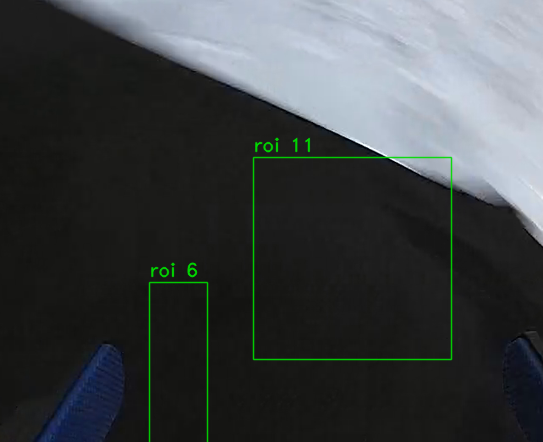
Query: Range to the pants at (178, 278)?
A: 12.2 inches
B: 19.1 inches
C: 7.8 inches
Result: C
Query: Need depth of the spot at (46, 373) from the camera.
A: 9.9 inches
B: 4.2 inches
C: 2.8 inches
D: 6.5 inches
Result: D
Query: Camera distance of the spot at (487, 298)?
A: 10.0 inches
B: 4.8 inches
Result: A
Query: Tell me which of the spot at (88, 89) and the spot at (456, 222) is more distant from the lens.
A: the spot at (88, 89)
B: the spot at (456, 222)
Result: B
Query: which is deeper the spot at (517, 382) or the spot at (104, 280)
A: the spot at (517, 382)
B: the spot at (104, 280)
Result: B
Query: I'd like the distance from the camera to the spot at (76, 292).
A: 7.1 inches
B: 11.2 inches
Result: A
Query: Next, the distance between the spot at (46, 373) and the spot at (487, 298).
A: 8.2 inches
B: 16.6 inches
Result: A
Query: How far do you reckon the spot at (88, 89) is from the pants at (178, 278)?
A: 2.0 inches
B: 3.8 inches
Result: B
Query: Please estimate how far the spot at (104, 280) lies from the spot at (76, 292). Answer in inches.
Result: 0.5 inches
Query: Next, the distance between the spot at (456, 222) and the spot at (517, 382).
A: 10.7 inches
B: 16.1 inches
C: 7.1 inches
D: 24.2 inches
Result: C
